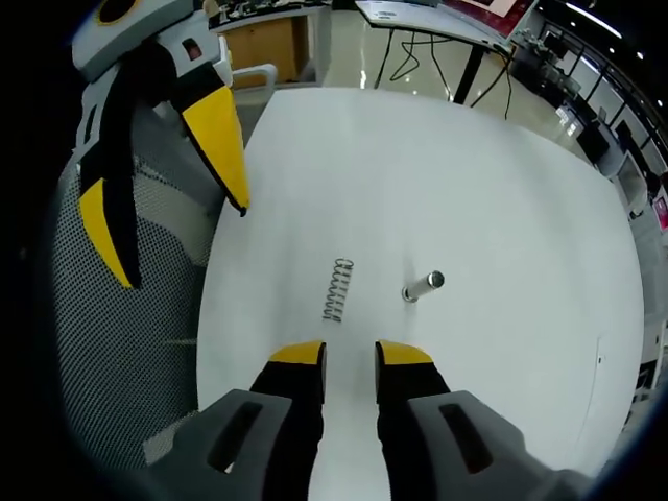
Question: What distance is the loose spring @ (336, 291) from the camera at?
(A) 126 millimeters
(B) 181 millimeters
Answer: B

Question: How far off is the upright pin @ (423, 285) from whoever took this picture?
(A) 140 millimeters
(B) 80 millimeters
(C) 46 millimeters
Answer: A

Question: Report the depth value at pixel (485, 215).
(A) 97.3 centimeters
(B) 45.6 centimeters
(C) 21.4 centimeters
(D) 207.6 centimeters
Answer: C

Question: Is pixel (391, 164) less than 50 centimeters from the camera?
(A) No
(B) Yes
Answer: B

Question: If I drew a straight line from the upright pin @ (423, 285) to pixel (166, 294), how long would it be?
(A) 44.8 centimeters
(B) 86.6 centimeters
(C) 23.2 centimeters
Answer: C

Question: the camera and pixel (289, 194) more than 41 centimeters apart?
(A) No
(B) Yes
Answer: A

